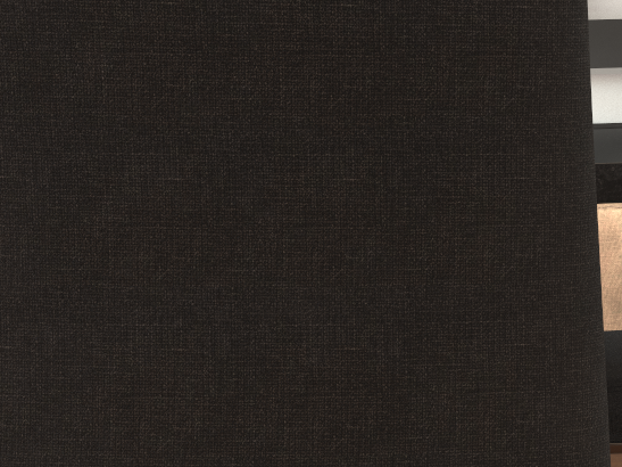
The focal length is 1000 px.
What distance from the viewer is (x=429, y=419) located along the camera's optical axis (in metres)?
0.58

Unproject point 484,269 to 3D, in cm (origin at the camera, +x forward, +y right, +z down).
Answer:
(57, 10, 2)

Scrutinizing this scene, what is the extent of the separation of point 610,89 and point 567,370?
6.45m

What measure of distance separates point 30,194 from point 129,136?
0.21ft

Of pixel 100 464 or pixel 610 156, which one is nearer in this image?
pixel 100 464

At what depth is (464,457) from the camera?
58cm

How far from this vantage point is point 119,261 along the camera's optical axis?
1.92 feet

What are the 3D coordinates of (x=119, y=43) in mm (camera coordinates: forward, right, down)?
(560, -102, -103)

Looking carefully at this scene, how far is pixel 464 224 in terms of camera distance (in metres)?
0.56

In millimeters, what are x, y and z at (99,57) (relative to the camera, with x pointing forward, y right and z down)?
(564, -113, -96)

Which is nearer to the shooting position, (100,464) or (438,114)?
(438,114)

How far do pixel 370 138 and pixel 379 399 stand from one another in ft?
0.49

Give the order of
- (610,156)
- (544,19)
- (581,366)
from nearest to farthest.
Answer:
(544,19)
(581,366)
(610,156)

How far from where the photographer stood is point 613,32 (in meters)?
6.25

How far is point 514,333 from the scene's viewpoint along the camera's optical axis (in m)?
0.57

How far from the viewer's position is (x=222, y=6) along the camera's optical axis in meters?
0.55

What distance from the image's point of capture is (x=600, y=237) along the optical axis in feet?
9.95

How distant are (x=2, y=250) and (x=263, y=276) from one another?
14cm

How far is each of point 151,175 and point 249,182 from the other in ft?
0.18

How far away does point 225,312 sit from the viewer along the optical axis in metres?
0.58

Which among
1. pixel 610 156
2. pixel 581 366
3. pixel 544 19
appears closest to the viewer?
pixel 544 19

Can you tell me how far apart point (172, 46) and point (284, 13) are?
63 mm

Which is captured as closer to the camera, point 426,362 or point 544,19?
point 544,19
